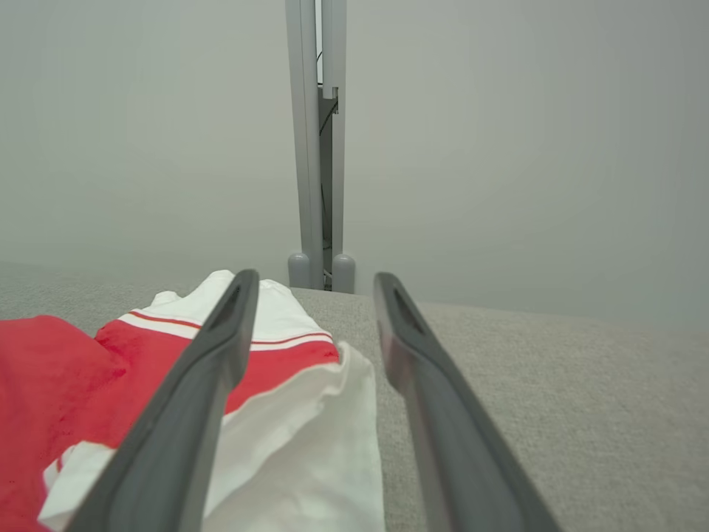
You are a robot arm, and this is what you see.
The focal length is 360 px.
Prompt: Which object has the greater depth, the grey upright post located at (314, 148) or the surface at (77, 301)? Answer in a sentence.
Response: The grey upright post located at (314, 148) is further away.

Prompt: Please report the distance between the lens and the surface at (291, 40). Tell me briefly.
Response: Somewhere near 18.1 inches.

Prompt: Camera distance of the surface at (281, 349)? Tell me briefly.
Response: Roughly 9.9 inches.

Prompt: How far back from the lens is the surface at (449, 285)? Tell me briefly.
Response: About 24.4 inches.

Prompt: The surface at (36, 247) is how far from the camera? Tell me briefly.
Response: Roughly 26.7 inches from the viewpoint.

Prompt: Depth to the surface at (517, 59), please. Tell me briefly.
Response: 17.8 inches, roughly.

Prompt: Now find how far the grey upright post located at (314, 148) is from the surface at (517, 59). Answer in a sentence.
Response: They're about 11.0 inches apart.

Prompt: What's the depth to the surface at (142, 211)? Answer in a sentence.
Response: I'd say 23.8 inches.

